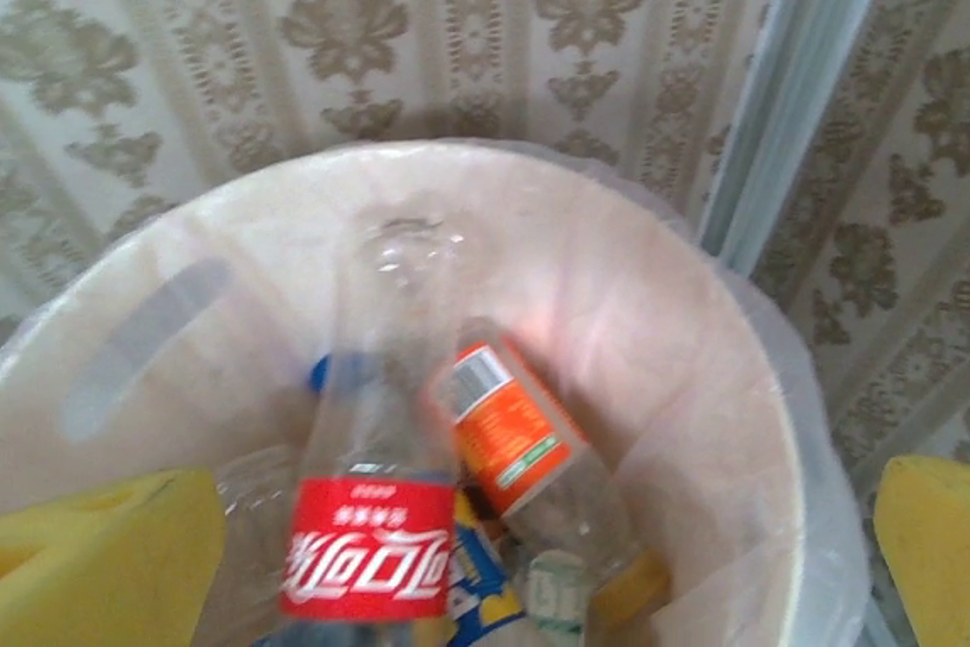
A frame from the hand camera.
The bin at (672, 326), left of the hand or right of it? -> right
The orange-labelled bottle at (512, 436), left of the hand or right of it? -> left
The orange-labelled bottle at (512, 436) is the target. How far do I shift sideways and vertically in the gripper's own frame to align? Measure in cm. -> left: 1.4, down: 15.4
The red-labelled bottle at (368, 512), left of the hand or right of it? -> left
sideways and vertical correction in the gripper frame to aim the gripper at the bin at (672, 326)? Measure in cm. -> right: 5.6, down: 8.1
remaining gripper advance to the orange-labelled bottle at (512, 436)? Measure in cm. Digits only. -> 18.6
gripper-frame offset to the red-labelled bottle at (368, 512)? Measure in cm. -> left: 6.2, down: 11.5, forward: 10.2
